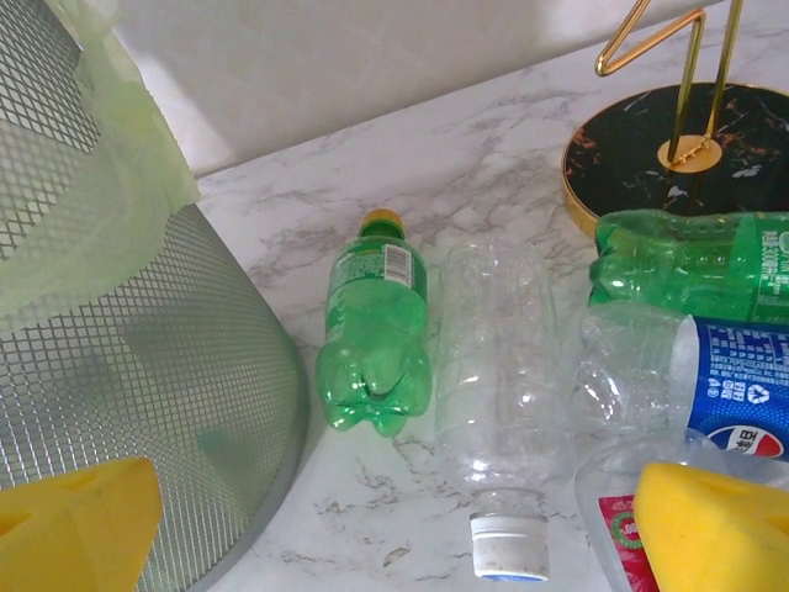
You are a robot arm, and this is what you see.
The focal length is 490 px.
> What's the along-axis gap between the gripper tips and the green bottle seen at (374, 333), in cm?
Estimated 15.7 cm.
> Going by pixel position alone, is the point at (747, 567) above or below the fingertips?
In the picture, the point at (747, 567) is below the fingertips.
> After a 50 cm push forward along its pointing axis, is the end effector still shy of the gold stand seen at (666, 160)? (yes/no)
No.
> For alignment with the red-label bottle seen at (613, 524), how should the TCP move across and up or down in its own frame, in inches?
To line the gripper up with the red-label bottle seen at (613, 524) in its own frame, it should move 3.1 in to the right and 2.9 in down.
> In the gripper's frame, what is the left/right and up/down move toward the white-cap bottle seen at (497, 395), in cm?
The in-plane displacement from the gripper axis to the white-cap bottle seen at (497, 395) amounts to 4.5 cm to the right and 5.9 cm down.
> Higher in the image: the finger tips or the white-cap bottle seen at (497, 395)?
In the image, the white-cap bottle seen at (497, 395) appears higher than the finger tips.
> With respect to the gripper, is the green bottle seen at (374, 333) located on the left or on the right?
Should be left.
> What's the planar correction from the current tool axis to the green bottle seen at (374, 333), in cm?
The alignment correction needed for the green bottle seen at (374, 333) in the tool frame is 1.3 cm to the left and 5.2 cm down.
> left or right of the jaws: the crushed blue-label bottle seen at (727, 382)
Right, no doubt.
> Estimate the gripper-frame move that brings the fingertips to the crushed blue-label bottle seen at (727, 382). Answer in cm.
Measured from the fingertips in gripper coordinates, the crushed blue-label bottle seen at (727, 382) lies 12.8 cm to the right, 3.6 cm down and 8.8 cm forward.
